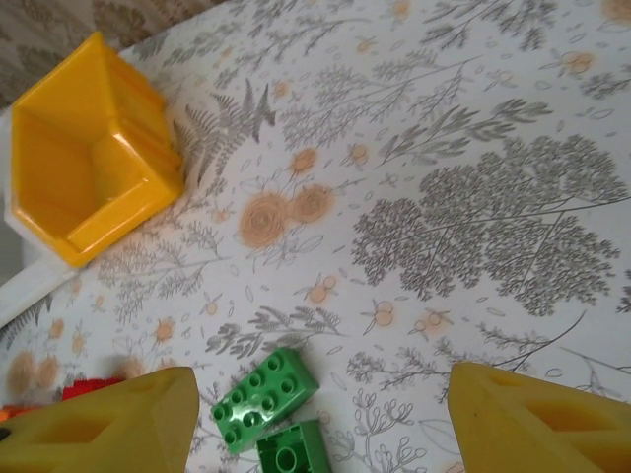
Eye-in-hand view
Q: Planning a pinch grasp on the yellow bin: how wide is it? Roughly is fine. Write numbers in words.
A: eighteen centimetres
Q: Estimate depth: the yellow bin. Roughly is fine. Write numbers in words.
A: forty centimetres
